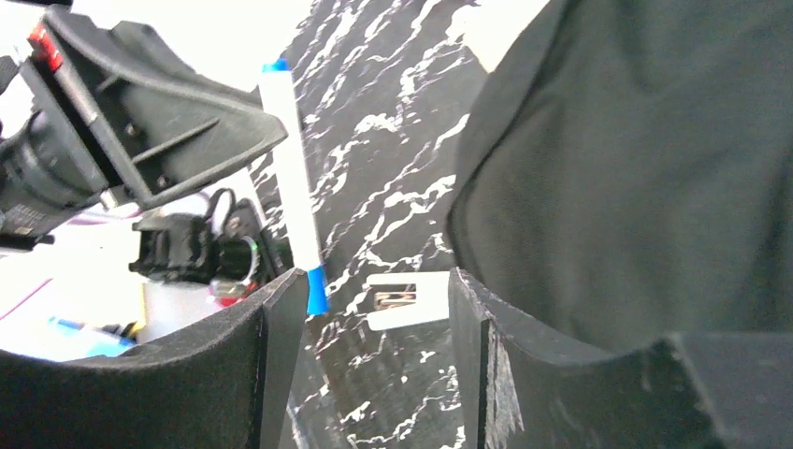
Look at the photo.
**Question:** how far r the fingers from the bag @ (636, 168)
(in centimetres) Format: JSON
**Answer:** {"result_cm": 19.0}

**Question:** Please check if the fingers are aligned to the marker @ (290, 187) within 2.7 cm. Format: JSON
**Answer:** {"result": false}

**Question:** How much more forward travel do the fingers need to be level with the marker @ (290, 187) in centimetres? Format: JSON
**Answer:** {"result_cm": 7.4}

